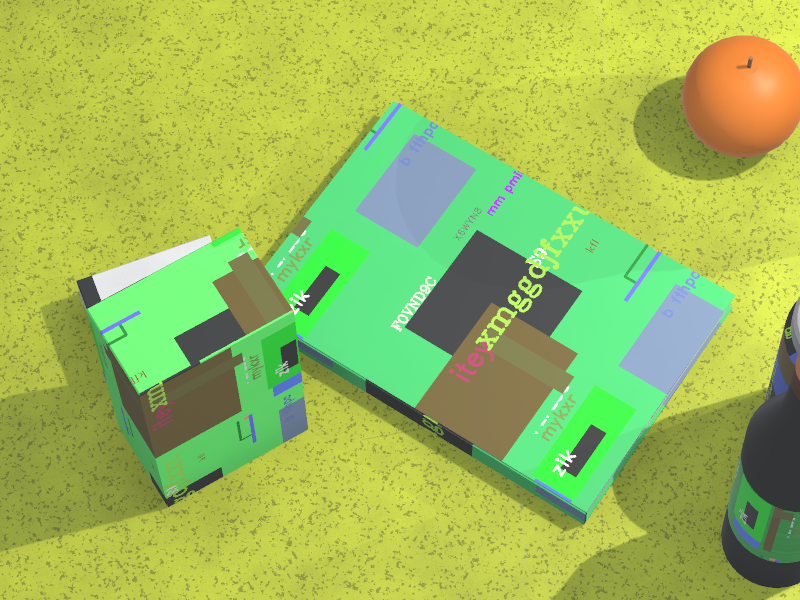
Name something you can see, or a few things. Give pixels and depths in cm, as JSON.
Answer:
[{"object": "book", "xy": [493, 309], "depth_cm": 154.0}]

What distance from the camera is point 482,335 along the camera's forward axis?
5.027ft

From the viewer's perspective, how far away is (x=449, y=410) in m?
1.51

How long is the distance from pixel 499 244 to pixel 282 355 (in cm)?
19.5

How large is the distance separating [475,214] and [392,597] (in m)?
0.24

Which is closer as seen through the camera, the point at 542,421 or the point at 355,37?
the point at 542,421

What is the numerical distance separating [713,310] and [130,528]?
0.36 metres

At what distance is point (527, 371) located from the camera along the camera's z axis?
1.52m

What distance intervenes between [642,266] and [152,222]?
11.78 inches

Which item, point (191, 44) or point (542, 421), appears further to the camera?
point (191, 44)

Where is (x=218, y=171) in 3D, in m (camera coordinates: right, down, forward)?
(-0.112, -0.079, 1.605)

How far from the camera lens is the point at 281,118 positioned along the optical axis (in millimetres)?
1621

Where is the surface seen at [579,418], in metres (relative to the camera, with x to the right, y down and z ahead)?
(0.104, 0.069, 1.507)

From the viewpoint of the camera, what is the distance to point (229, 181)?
1.60 m

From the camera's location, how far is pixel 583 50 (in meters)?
1.64

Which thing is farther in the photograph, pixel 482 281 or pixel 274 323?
pixel 482 281

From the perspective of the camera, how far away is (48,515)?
1505mm

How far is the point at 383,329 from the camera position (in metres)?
1.53
